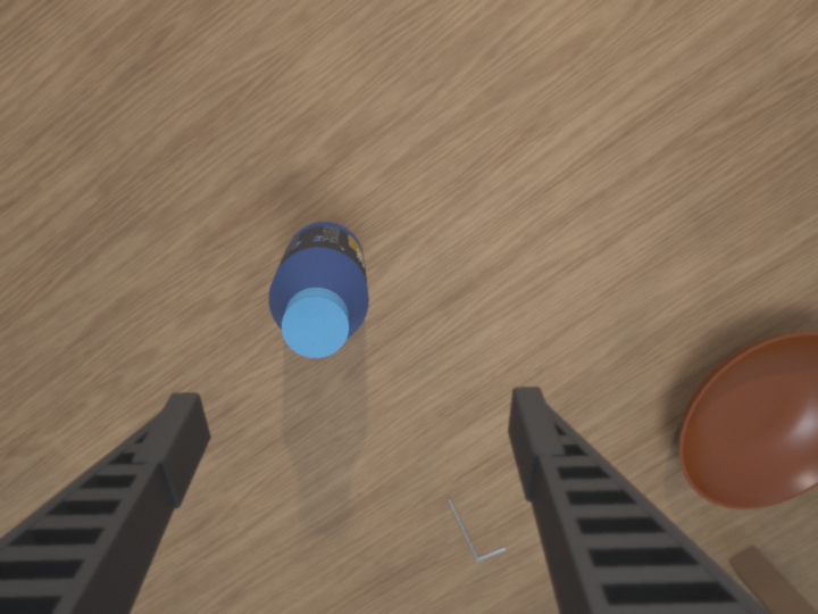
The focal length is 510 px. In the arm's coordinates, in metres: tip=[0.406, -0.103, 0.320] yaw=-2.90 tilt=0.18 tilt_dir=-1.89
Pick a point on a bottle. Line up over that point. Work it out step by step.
Bottle: pixel (319, 289)
Going straight down, the gripper lands at: (350, 215)
Offset right in the picture ≈ -0.016 m
Offset up in the picture ≈ -0.015 m
Picture right, in the arm's axes = (cos(yaw), sin(yaw)) = (cos(-2.90), sin(-2.90)) = (-0.971, -0.239)
Picture up, in the arm's axes = (-sin(yaw), cos(yaw)) = (0.239, -0.971)
Move = offset right × picture right + offset up × picture up = -0.016 × (-0.971, -0.239) + (-0.015) × (0.239, -0.971) = (0.012, 0.018) m
Goal = tip + move = (0.406, -0.103) + (0.012, 0.018) = (0.418, -0.085) m
Distance to move = √(0.012² + 0.018²) = 0.022 m
Lined up before moving (within 0.02 m)? 0.022 ≥ 0.02, so no
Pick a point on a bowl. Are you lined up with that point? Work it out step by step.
Bowl: pixel (754, 425)
Going straight down, the gripper lands at: (350, 215)
Offset right in the picture ≈ 0.329 m
Offset up in the picture ≈ -0.185 m
Picture right, in the arm's axes = (cos(yaw), sin(yaw)) = (cos(-2.90), sin(-2.90)) = (-0.971, -0.239)
Picture up, in the arm's axes = (-sin(yaw), cos(yaw)) = (0.239, -0.971)
Move = offset right × picture right + offset up × picture up = 0.329 × (-0.971, -0.239) + (-0.185) × (0.239, -0.971) = (-0.364, 0.101) m
Goal = tip + move = (0.406, -0.103) + (-0.364, 0.101) = (0.042, -0.002) m
Distance to move = √((-0.364)² + 0.101²) = 0.378 m
Lined up (within 0.02 m)? 0.378 ≥ 0.02, so no
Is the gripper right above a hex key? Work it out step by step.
Hex key: pixel (467, 537)
Going straight down, the gripper lands at: (350, 215)
Offset right in the picture ≈ 0.087 m
Offset up in the picture ≈ -0.278 m
Picture right, in the arm's axes = (cos(yaw), sin(yaw)) = (cos(-2.90), sin(-2.90)) = (-0.971, -0.239)
Picture up, in the arm's axes = (-sin(yaw), cos(yaw)) = (0.239, -0.971)
Move = offset right × picture right + offset up × picture up = 0.087 × (-0.971, -0.239) + (-0.278) × (0.239, -0.971) = (-0.151, 0.249) m
Goal = tip + move = (0.406, -0.103) + (-0.151, 0.249) = (0.255, 0.146) m
Distance to move = √((-0.151)² + 0.249²) = 0.291 m
Lined up (within 0.02 m)? 0.291 ≥ 0.02, so no
